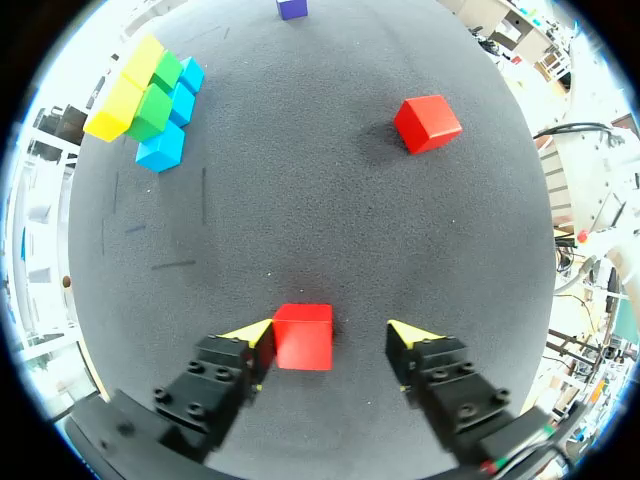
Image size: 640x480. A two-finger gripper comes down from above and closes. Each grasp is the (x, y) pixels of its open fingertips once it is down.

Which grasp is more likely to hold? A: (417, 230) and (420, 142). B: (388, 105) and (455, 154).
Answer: B

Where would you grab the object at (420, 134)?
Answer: [[404, 93], [443, 175]]

